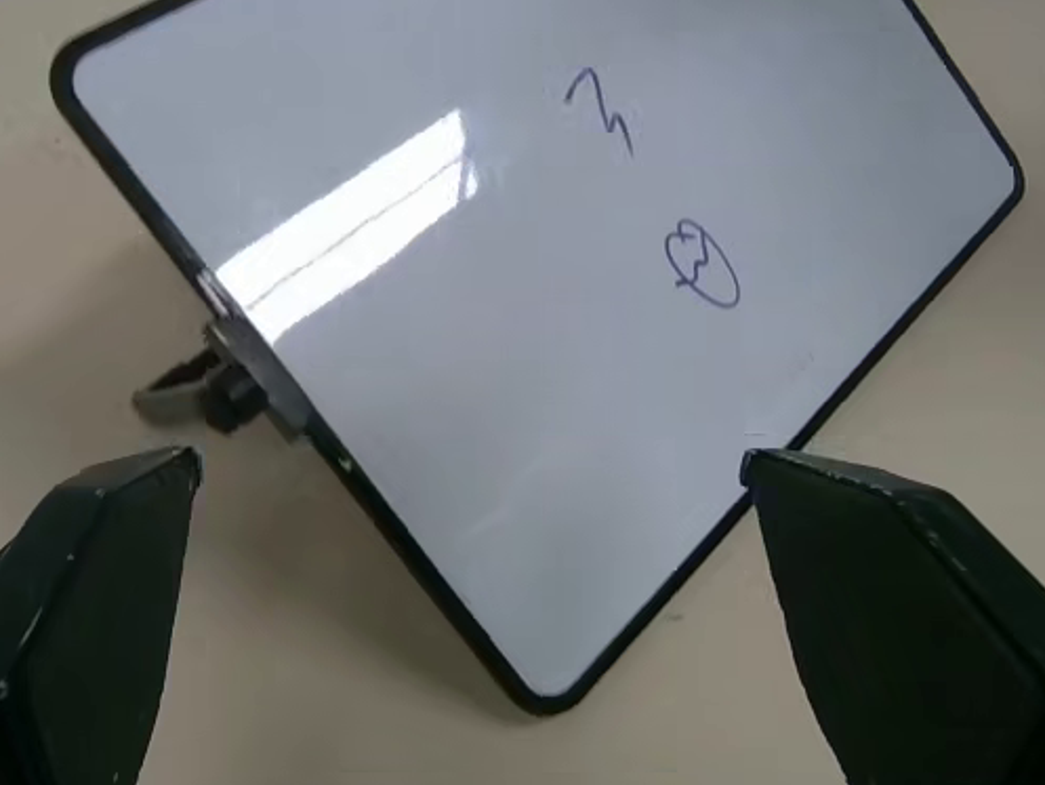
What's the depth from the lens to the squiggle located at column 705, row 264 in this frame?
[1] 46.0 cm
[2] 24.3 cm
[2]
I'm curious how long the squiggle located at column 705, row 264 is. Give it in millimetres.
31 mm
